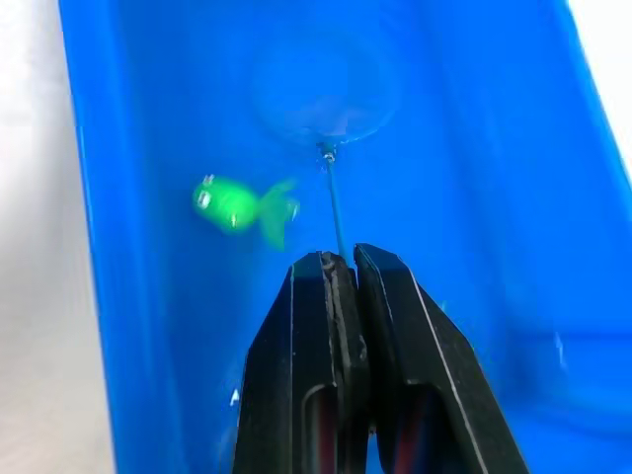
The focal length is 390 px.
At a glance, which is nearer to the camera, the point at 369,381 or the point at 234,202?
the point at 369,381

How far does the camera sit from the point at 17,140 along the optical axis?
0.145m

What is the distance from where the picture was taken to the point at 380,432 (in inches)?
2.51

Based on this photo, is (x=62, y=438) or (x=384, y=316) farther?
(x=62, y=438)

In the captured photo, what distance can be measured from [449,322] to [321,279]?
0.024 m

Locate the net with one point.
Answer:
(322, 100)

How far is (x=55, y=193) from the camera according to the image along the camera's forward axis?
144 millimetres

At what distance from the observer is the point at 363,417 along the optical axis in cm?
6.3

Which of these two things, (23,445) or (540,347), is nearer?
(23,445)

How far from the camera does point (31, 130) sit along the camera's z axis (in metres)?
0.147

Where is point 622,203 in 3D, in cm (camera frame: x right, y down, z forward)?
(11.8, -1.1, 14.6)

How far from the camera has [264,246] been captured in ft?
0.487

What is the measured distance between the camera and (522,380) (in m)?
0.175

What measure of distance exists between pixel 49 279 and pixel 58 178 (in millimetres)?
39

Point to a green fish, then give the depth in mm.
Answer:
[237, 206], 138 mm

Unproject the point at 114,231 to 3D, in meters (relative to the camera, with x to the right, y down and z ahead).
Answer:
(-0.056, -0.001, 0.107)

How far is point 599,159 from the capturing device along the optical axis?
0.496 feet

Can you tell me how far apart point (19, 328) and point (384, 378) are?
0.433 feet

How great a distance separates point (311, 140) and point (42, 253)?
111 millimetres
